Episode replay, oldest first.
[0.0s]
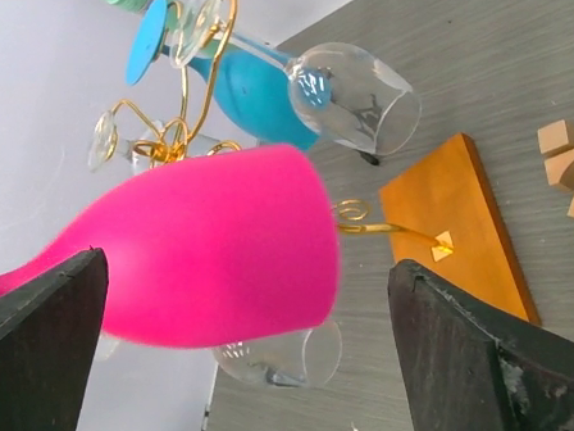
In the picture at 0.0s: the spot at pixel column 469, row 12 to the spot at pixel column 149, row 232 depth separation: 44 centimetres
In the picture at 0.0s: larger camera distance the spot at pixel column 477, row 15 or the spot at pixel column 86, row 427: the spot at pixel column 86, row 427
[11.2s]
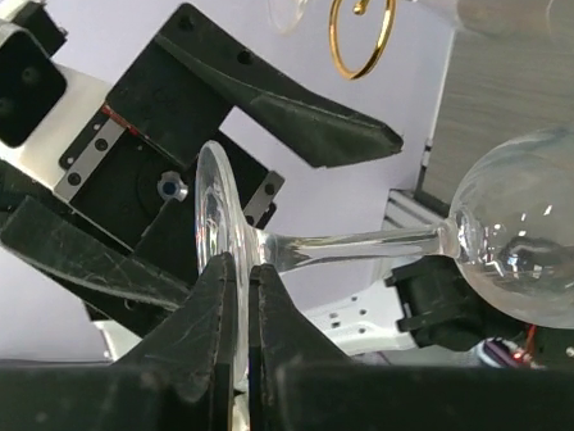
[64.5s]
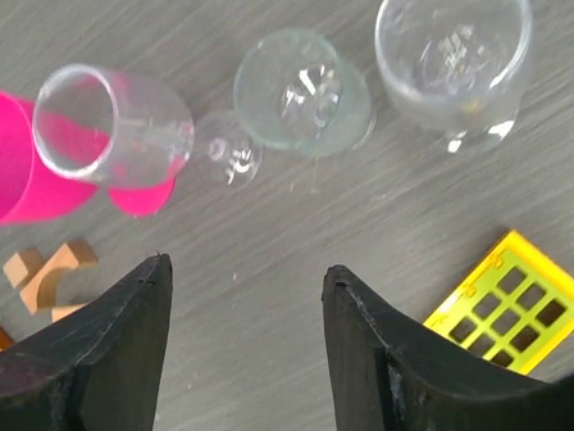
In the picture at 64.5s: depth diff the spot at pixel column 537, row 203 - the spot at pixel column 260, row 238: -7 centimetres
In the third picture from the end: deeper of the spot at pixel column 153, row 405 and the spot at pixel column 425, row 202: the spot at pixel column 153, row 405
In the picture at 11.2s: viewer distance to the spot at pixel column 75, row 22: 66 centimetres
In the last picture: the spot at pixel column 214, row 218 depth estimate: 45 centimetres
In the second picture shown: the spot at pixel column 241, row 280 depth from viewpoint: 13 centimetres
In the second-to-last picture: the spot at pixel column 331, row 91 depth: 79 centimetres
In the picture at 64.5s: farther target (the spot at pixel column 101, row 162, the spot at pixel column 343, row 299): the spot at pixel column 101, row 162
